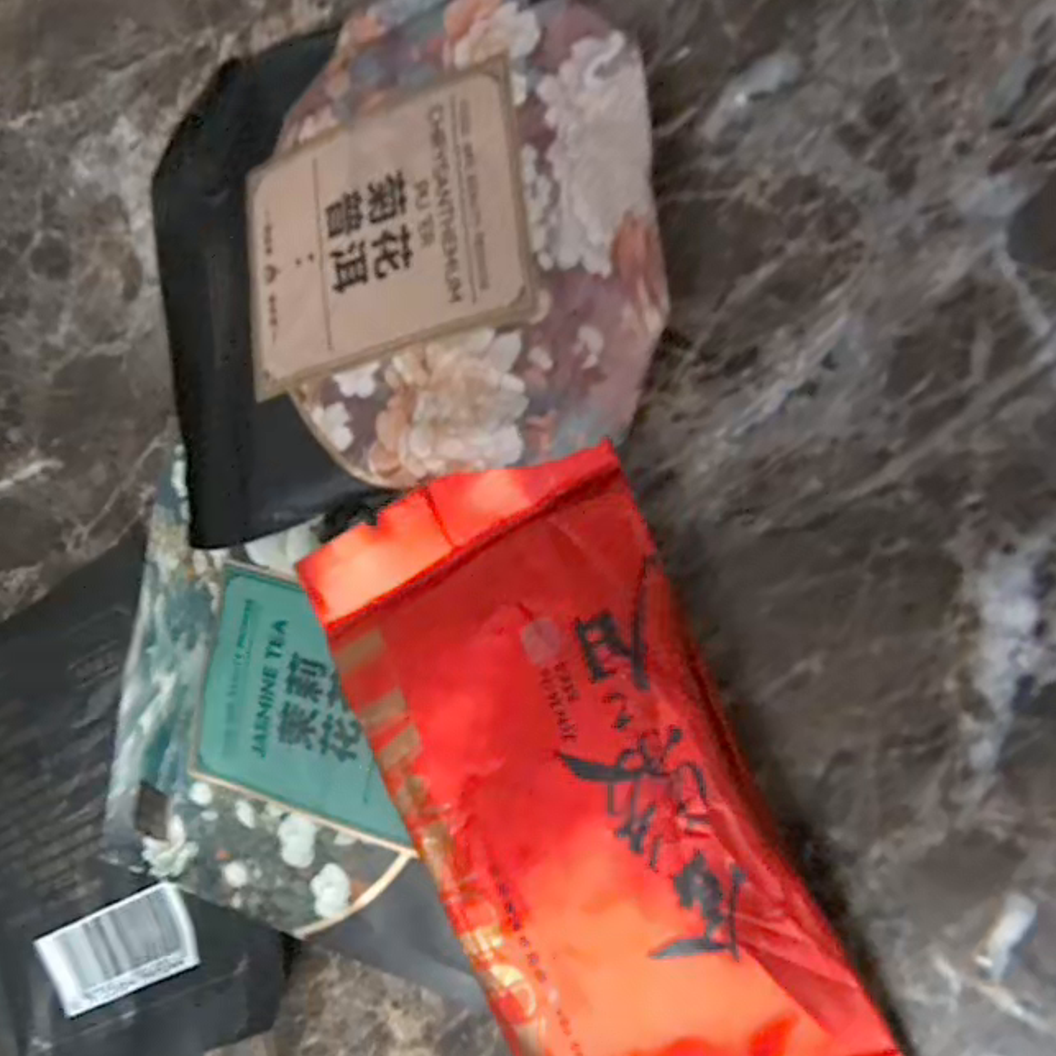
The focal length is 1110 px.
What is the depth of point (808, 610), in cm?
15.9
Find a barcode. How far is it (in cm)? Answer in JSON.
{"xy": [122, 948], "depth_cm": 21.7}
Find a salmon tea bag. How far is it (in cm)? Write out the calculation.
Location: (702, 1043)
Edge pixels: (450, 914), (751, 778)
Size in pixels = sqrt((751 - 450)^2 + (914 - 778)^2) = 330 px
Real size: about 5.0 cm
Distance = focal length * real size / size in pixels = 1110 * 5.0 / 330 = 16.8 cm
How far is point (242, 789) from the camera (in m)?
0.20
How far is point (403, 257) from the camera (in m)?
0.17
